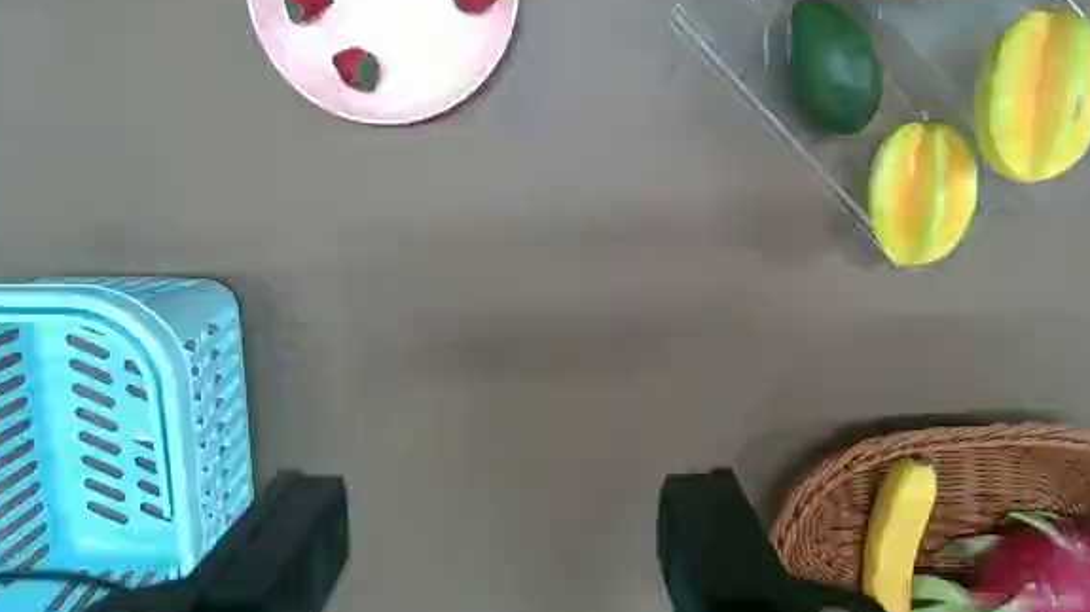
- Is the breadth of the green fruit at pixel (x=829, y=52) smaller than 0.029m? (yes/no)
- no
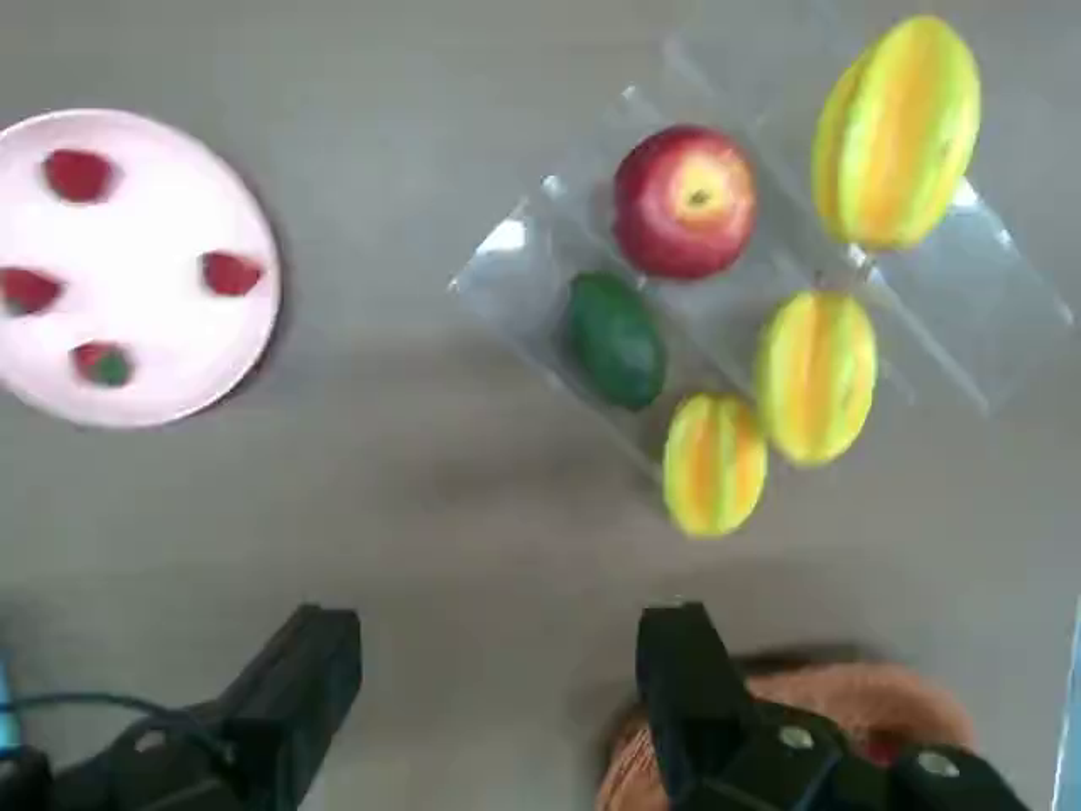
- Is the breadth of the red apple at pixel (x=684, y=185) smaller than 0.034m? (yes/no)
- no
